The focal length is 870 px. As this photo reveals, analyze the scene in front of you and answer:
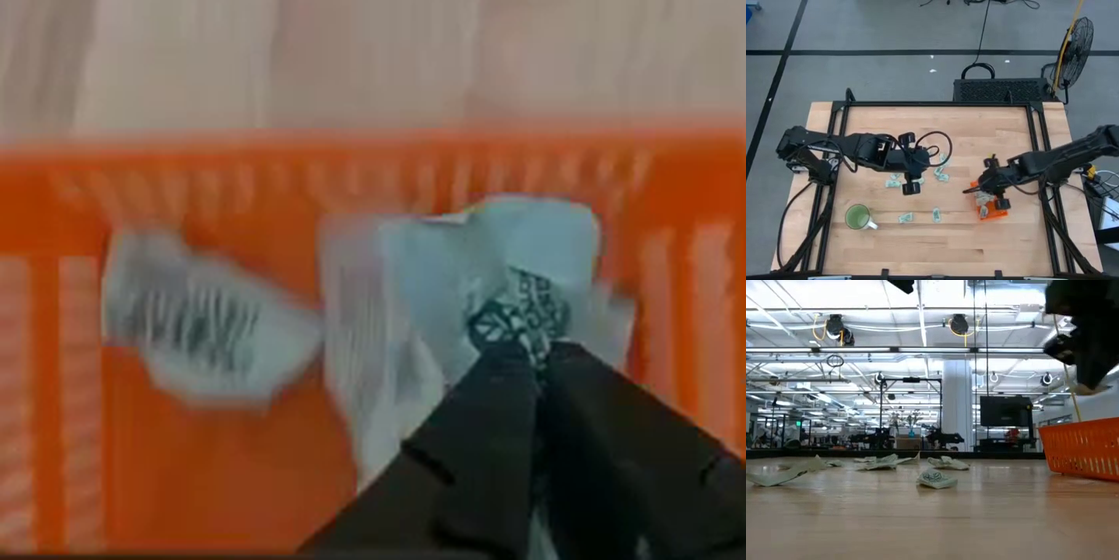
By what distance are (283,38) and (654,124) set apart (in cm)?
9.2

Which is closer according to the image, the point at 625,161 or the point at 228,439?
the point at 625,161

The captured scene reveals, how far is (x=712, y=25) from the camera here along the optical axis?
201 millimetres

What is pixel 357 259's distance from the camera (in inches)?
7.59

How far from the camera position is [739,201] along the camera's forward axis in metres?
0.15

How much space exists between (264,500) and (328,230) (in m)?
0.07

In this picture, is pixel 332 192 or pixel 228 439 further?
pixel 228 439

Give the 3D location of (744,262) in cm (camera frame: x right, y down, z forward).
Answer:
(6.7, -0.3, 15.1)

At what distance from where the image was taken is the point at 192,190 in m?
0.17

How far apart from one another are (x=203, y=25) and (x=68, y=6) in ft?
0.11

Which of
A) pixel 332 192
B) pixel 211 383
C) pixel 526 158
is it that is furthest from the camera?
pixel 211 383

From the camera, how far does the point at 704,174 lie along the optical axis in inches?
6.07

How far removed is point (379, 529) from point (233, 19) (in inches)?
6.79

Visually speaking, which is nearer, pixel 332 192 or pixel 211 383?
pixel 332 192

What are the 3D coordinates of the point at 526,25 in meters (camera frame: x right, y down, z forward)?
(0.038, -0.062, 0.205)

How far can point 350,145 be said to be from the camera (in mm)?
153

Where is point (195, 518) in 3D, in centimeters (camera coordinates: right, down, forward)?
(-4.1, 5.5, 20.9)

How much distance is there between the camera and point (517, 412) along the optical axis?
0.08 meters

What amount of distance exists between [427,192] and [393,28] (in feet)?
0.18

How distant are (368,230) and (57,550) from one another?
0.308ft

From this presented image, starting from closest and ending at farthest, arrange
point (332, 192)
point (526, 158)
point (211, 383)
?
point (526, 158) < point (332, 192) < point (211, 383)

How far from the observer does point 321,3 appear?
20.9 cm

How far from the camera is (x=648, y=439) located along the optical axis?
7.6cm
